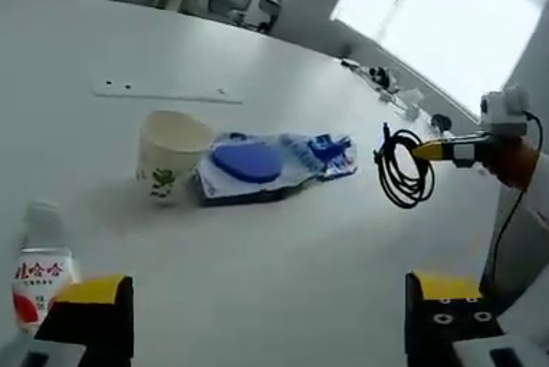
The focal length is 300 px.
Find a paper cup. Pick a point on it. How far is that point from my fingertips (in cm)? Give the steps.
Where the fingertips would meet: pixel (263, 261), depth ≈ 12.4 cm
Paper cup: pixel (163, 173), depth ≈ 27.2 cm
Forward = object depth − fingertip depth = 27.2 − 12.4 = 14.8 cm
Right of the fingertips ≈ -9.8 cm
Down from the fingertips ≈ -2.3 cm
Total distance = √(forward² + right² + down²) = √(14.8² + (-9.8)² + (-2.3)²) = 17.9 cm
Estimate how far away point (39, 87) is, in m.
0.344
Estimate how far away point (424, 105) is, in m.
2.214
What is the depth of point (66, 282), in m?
0.142
